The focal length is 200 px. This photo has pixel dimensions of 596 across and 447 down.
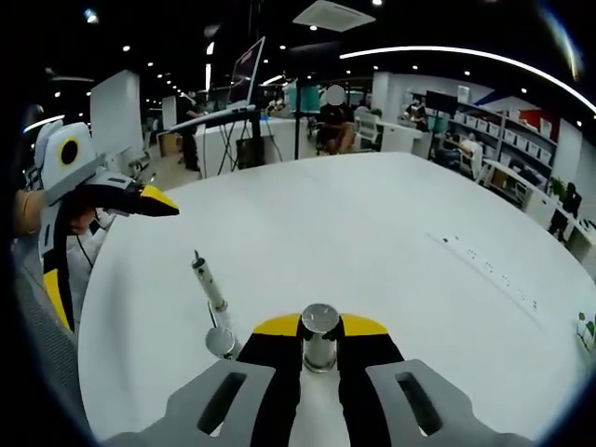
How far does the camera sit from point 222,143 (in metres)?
1.635

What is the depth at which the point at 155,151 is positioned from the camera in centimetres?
346.0

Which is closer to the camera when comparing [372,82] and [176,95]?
[176,95]

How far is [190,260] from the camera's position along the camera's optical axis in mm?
227

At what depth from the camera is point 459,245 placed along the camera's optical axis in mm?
268

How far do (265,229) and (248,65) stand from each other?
58.4 cm

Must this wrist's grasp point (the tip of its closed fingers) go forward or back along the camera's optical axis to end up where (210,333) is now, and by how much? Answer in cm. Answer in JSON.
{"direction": "back", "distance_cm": 3.3}

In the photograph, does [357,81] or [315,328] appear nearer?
[315,328]

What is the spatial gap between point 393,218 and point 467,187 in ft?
1.595

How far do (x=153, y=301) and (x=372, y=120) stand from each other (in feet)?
12.658

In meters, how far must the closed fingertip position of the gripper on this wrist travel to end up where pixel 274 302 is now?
0.076

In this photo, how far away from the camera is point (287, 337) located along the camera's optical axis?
0.079 m

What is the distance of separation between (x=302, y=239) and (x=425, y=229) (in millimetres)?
214

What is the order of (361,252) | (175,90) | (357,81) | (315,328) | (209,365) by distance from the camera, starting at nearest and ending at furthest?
(315,328) → (209,365) → (361,252) → (175,90) → (357,81)

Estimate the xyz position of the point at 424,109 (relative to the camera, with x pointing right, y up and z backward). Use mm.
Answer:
(2557, 2660, -3311)

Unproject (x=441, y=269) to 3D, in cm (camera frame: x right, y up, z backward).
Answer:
(18.1, -5.8, -22.5)

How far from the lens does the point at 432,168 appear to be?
0.678m

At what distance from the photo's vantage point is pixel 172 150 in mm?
3539

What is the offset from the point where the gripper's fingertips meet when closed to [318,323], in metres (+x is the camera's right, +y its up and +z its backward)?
(0.000, 0.009, 0.026)

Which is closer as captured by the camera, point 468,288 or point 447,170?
point 468,288

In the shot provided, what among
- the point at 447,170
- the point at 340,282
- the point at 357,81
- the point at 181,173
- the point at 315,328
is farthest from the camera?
the point at 357,81

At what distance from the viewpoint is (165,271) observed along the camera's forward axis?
206mm

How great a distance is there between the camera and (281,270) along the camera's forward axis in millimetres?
225

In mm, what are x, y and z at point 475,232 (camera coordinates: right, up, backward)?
(340, -10, -302)

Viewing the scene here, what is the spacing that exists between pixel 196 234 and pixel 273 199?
0.158 metres

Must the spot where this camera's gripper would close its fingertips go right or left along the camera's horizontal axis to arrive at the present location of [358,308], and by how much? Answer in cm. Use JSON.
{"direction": "right", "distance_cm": 4.5}

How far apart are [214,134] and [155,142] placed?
3648 millimetres
